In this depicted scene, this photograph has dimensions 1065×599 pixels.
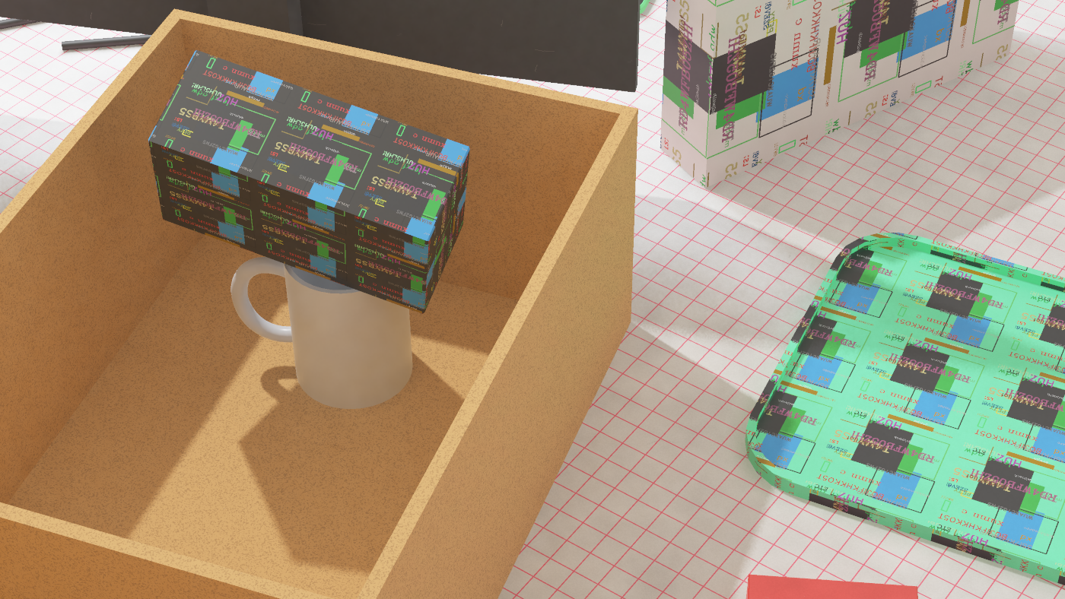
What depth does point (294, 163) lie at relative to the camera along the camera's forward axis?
114.2 centimetres

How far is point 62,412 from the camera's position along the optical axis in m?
1.260

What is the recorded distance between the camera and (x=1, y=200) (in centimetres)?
142.6

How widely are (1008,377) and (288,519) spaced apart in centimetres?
44.7

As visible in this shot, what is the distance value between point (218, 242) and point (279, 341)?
128 mm

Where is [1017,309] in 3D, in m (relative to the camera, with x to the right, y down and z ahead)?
(0.308, 0.006, 1.336)

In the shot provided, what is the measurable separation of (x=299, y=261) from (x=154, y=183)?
0.495ft

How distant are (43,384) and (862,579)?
1.591 ft

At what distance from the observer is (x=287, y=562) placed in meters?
1.186

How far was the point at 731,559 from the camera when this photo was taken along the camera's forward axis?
1190 mm

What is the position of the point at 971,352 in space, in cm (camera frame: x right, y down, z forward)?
(27.2, 3.3, 130.7)

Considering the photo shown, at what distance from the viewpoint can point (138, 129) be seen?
49.96 inches

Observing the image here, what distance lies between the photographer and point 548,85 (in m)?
1.516

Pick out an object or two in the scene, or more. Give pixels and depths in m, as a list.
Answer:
- box (309,180): 1.138 m

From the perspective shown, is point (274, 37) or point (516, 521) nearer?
point (516, 521)

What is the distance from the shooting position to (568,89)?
151.3 cm

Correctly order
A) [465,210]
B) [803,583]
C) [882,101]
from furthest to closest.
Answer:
[882,101]
[465,210]
[803,583]

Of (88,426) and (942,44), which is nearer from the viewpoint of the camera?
(88,426)
